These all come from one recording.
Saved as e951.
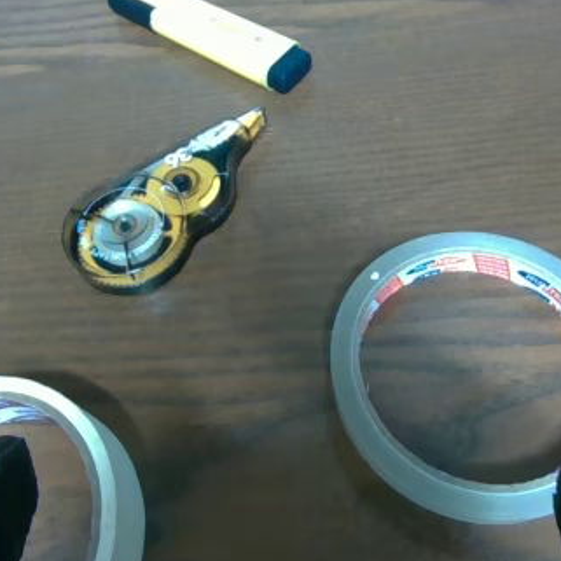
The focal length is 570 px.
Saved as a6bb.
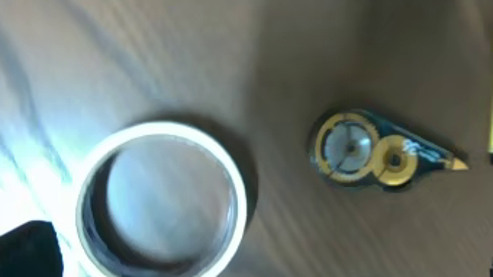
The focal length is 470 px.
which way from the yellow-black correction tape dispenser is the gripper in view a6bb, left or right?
Left.

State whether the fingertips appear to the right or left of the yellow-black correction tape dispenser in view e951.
Right.

